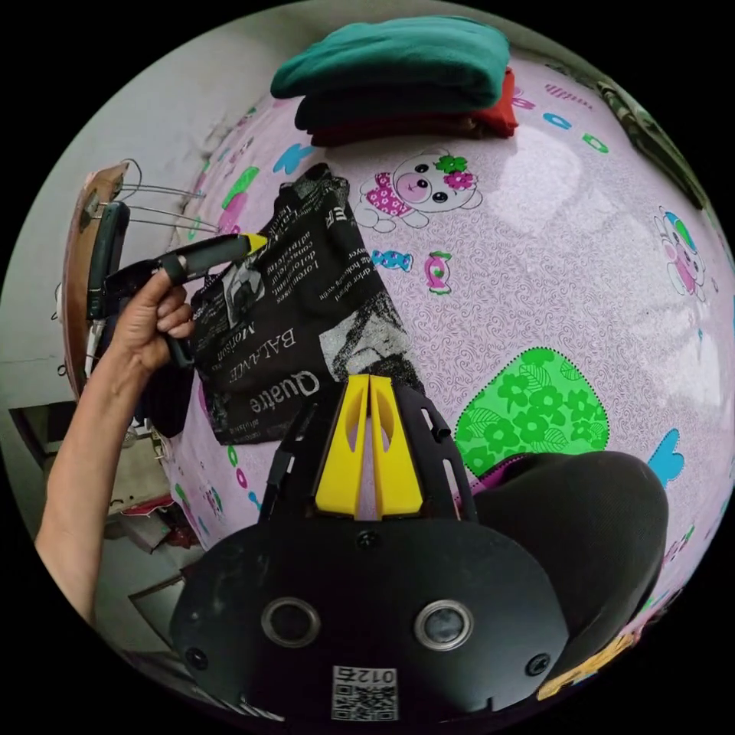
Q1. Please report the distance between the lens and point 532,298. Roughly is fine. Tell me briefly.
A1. About 15 cm from the camera.

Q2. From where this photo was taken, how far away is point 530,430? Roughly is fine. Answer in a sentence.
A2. Point 530,430 sits about 16 cm away.

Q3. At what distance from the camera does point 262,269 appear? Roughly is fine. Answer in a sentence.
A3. It's roughly 28 cm from the lens.

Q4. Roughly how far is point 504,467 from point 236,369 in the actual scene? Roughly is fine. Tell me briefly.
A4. Around 39 cm.

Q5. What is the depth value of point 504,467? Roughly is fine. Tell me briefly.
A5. Looks like 17 cm.

